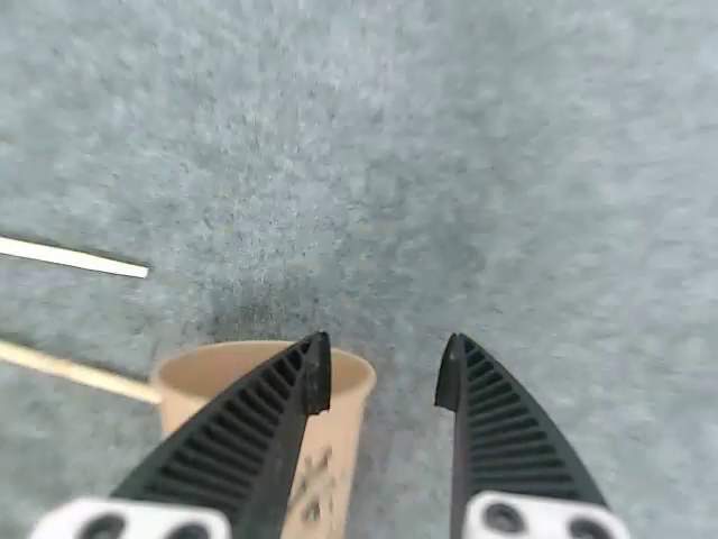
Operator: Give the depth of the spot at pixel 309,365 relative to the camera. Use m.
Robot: Roughly 0.12 metres from the viewpoint.
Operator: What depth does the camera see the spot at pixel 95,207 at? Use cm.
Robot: Somewhere near 21 centimetres.
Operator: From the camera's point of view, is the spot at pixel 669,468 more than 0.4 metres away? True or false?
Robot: False.
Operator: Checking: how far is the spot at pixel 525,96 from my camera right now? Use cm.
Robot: It's 25 centimetres away.
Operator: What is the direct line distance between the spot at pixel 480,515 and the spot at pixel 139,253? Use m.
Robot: Best guess: 0.18 metres.
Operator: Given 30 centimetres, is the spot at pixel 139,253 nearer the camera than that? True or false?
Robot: True.
